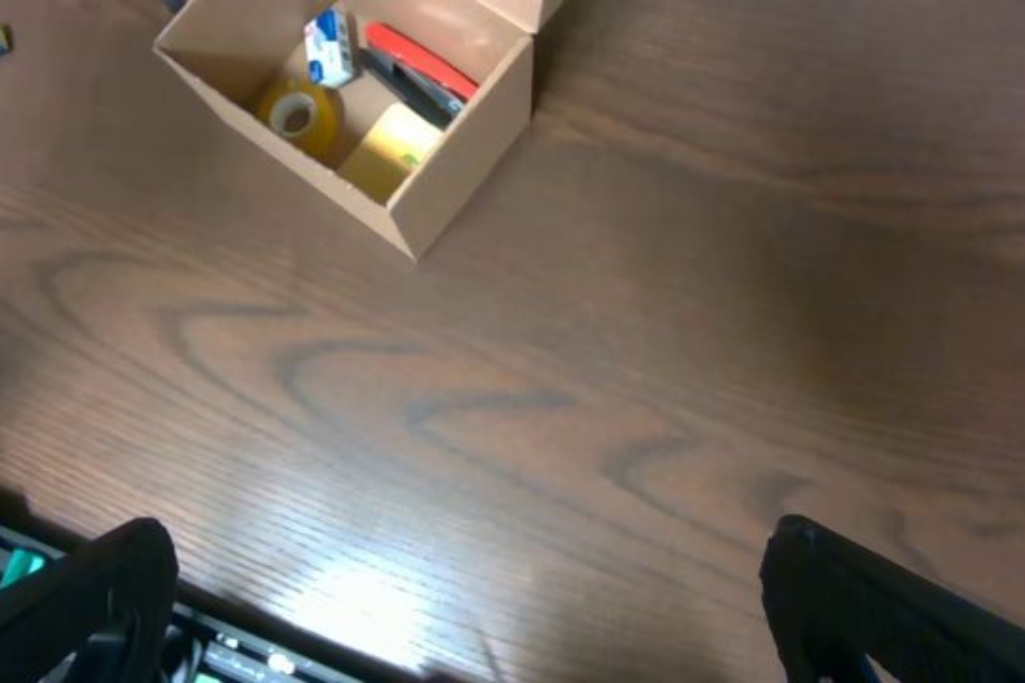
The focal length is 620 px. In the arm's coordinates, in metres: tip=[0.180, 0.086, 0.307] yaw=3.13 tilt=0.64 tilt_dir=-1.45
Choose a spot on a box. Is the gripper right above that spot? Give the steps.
Box: at (230, 44)
Going straight down, the gripper lands at: (508, 488)
Offset right in the picture ≈ -0.193 m
Offset up in the picture ≈ 0.305 m
Picture right, in the arm's axes = (cos(yaw), sin(yaw)) = (cos(3.13), sin(3.13)) = (-1.000, 0.012)
Picture up, in the arm's axes = (-sin(yaw), cos(yaw)) = (-0.012, -1.000)
Move = offset right * picture right + offset up * picture up = -0.193 * (-1.000, 0.012) + 0.305 * (-0.012, -1.000) = (0.189, -0.307) m
New position = tip + move = (0.180, 0.086) + (0.189, -0.307) = (0.369, -0.221) m
Distance to move = sqrt(0.189^2 + (-0.307)^2) = 0.361 m
Lined up (within 0.02 m)? 0.361 >= 0.02, so no
